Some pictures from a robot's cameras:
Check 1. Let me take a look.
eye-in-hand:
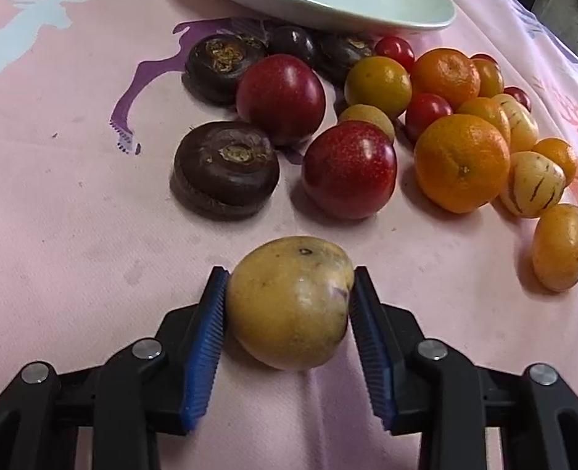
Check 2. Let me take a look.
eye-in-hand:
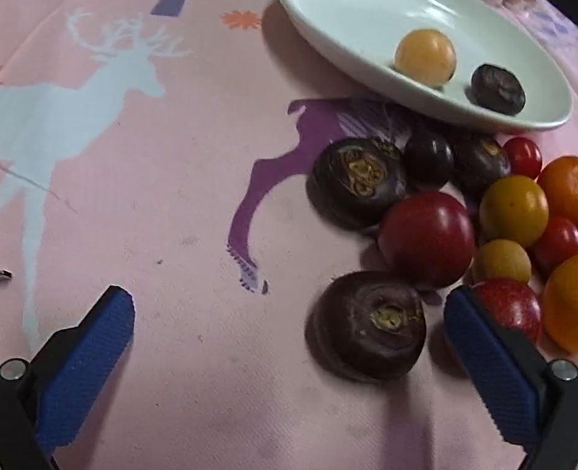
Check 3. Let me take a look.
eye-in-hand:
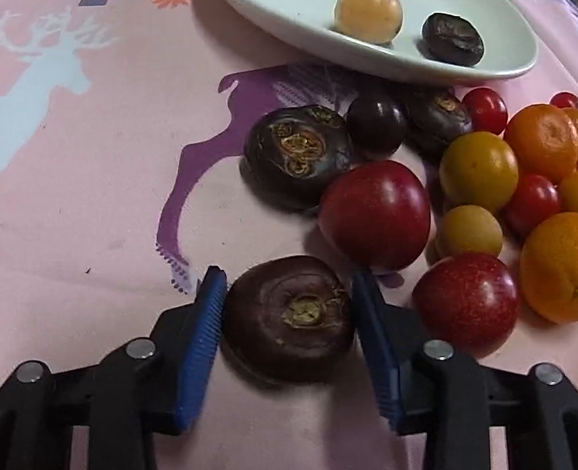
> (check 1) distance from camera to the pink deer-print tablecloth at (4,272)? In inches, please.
It's about 4.2 in away.
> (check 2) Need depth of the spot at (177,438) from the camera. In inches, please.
4.2 in or so.
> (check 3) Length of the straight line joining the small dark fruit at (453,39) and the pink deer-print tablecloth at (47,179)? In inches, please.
9.2 in or so.
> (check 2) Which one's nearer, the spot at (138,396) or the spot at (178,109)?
Should be the spot at (138,396).
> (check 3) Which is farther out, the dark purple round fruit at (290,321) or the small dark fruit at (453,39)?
It's the small dark fruit.
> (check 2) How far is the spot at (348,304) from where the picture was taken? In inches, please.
It's 4.9 in away.
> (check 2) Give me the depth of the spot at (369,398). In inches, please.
Close to 5.0 in.
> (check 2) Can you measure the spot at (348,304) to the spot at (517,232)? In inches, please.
They're about 3.7 in apart.
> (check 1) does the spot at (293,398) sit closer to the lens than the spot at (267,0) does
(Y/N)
Y.
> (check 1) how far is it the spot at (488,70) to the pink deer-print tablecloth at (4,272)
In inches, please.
The distance is about 11.7 in.
